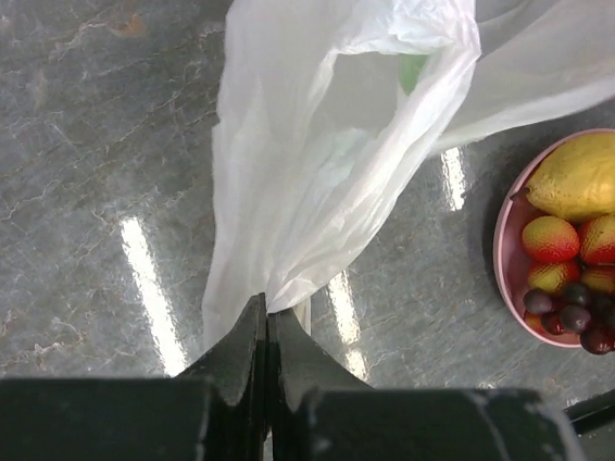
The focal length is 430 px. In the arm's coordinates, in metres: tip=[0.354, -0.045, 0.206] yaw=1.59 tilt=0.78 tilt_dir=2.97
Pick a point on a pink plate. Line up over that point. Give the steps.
Pink plate: pixel (512, 264)
Going straight down, the gripper lands at: (226, 246)
Offset right in the picture ≈ 0.257 m
Offset up in the picture ≈ -0.021 m
Picture right, in the arm's axes = (cos(yaw), sin(yaw)) = (cos(1.59), sin(1.59)) = (-0.019, 1.000)
Picture up, in the arm's axes = (-sin(yaw), cos(yaw)) = (-1.000, -0.019)
Move = offset right × picture right + offset up × picture up = 0.257 × (-0.019, 1.000) + (-0.021) × (-1.000, -0.019) = (0.016, 0.257) m
Target = tip + move = (0.354, -0.045) + (0.016, 0.257) = (0.370, 0.212) m
Distance to move = √(0.016² + 0.257²) = 0.257 m
Already lined up (within 0.02 m)? 0.257 ≥ 0.02, so no
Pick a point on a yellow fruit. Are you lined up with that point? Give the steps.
Yellow fruit: pixel (569, 186)
Going straight down, the gripper lands at: (226, 246)
Offset right in the picture ≈ 0.266 m
Offset up in the picture ≈ 0.048 m
Picture right, in the arm's axes = (cos(yaw), sin(yaw)) = (cos(1.59), sin(1.59)) = (-0.019, 1.000)
Picture up, in the arm's axes = (-sin(yaw), cos(yaw)) = (-1.000, -0.019)
Move = offset right × picture right + offset up × picture up = 0.266 × (-0.019, 1.000) + 0.048 × (-1.000, -0.019) = (-0.053, 0.265) m
Target = tip + move = (0.354, -0.045) + (-0.053, 0.265) = (0.301, 0.220) m
Distance to move = √((-0.053)² + 0.265²) = 0.270 m
Lined up (within 0.02 m)? 0.270 ≥ 0.02, so no
